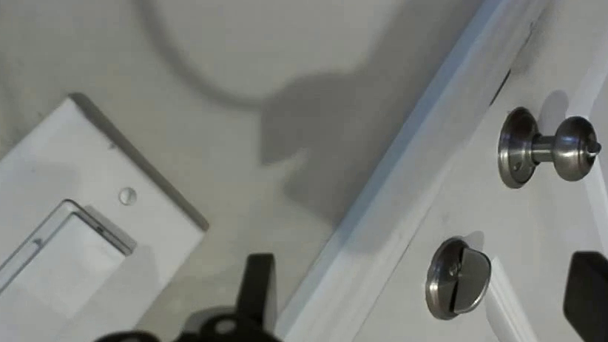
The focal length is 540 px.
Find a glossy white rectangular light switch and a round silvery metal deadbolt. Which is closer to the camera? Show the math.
Glossy white rectangular light switch: at (32, 298), depth ≈ 18.9 cm
Round silvery metal deadbolt: at (470, 281), depth ≈ 40.2 cm
Depths: 18.9 < 40.2
Answer: glossy white rectangular light switch
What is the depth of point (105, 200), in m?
0.205
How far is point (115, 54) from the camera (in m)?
0.207
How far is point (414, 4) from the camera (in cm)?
33.4
